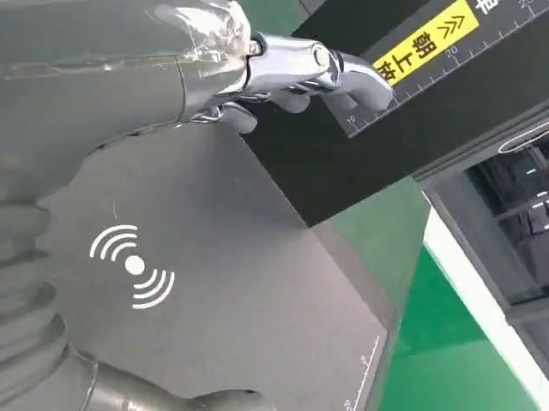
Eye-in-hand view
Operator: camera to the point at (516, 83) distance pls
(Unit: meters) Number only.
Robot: 0.224
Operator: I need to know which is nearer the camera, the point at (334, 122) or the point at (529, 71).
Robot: point at (529, 71)
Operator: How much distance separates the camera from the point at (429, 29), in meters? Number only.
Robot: 0.235
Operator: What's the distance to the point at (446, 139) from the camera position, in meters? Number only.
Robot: 0.258
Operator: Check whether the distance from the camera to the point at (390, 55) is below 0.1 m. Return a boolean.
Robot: false
